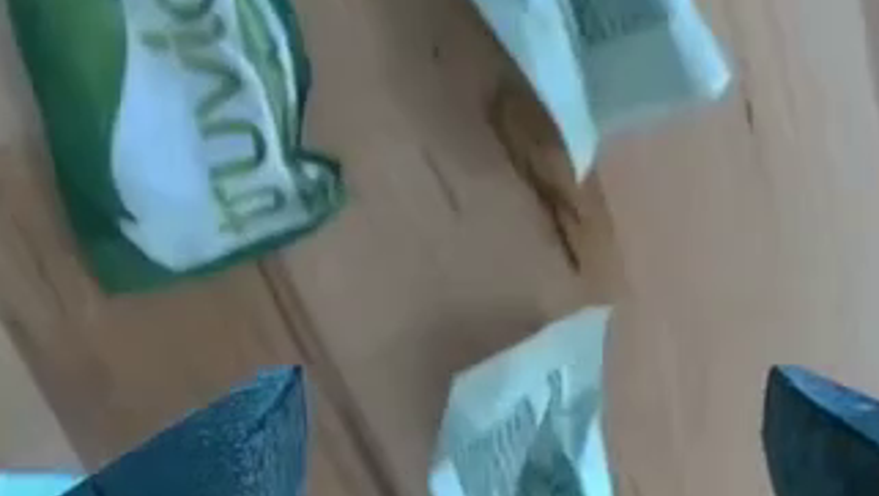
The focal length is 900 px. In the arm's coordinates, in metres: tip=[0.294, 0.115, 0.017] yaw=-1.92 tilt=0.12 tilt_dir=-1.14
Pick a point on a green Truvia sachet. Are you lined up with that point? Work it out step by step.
Green Truvia sachet: at (187, 91)
Spot straight below the gripper: (524, 341)
Offset right in the image ≈ -0.045 m
Offset up in the image ≈ 0.035 m
Image right, in the arm's axes = (cos(yaw), sin(yaw)) = (cos(-1.92), sin(-1.92)) = (-0.342, -0.940)
Image up, in the arm's axes = (-sin(yaw), cos(yaw)) = (0.940, -0.342)
Move = offset right * image right + offset up * image up = -0.045 * (-0.342, -0.940) + 0.035 * (0.940, -0.342) = (0.048, 0.030) m
Target = tip + move = (0.294, 0.115) + (0.048, 0.030) = (0.342, 0.145) m
Length of the move = sqrt(0.048^2 + 0.030^2) = 0.057 m
Lined up (within 0.02 m)? 0.057 >= 0.02, so no
